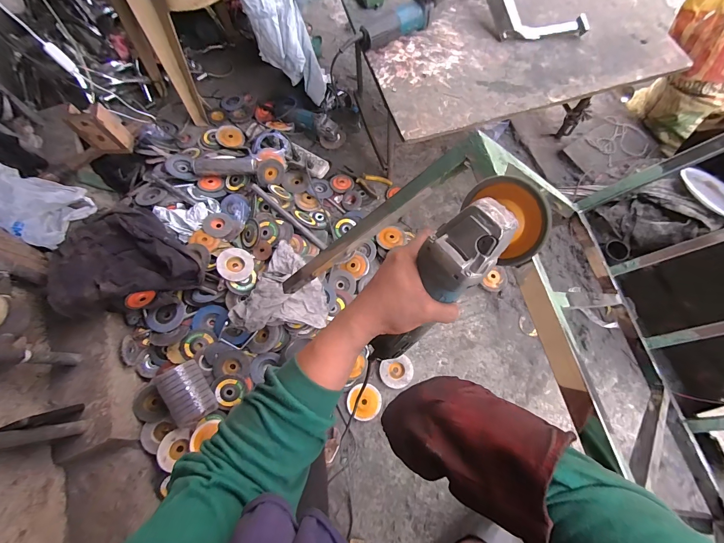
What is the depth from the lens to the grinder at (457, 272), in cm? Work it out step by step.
Opposite edges: (537, 188), (372, 354)
True size across the view ~ 26.1 cm
Apparent size = sqrt((537 - 372)**2 + (354 - 188)**2) = 234 px
Focal length ~ 320 px
Depth = focal length * true size / apparent size = 320 * 26.1 / 234 = 35.7 cm
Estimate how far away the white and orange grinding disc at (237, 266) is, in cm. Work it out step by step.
Opposite edges: (215, 264), (254, 264)
True size across the view ~ 11.0 cm
Apparent size = 254 - 215 = 39 px
Depth = focal length * true size / apparent size = 320 * 11.0 / 39 = 90.3 cm
